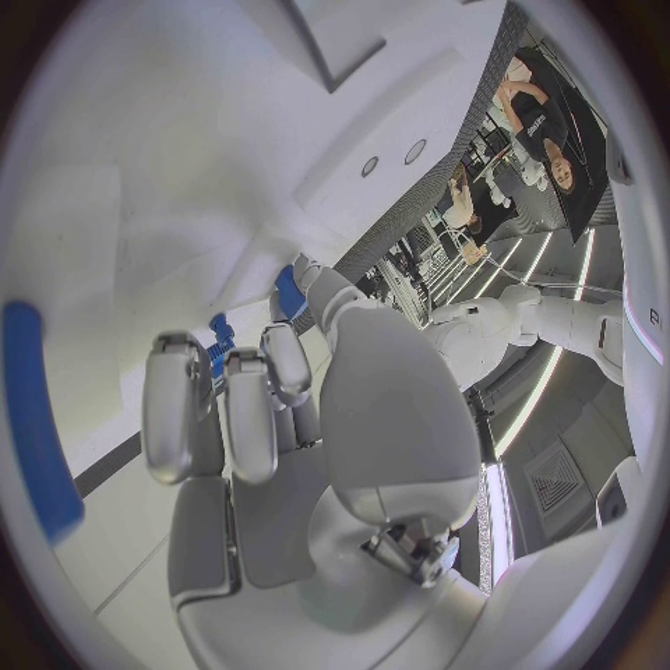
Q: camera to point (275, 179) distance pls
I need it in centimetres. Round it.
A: 7 centimetres.
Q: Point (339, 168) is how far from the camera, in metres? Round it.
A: 0.08 metres.
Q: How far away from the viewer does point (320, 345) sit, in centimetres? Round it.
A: 136 centimetres.
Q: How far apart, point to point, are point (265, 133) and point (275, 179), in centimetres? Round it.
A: 2 centimetres.
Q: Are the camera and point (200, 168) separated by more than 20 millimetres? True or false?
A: True.
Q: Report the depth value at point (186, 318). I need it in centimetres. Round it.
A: 9 centimetres.
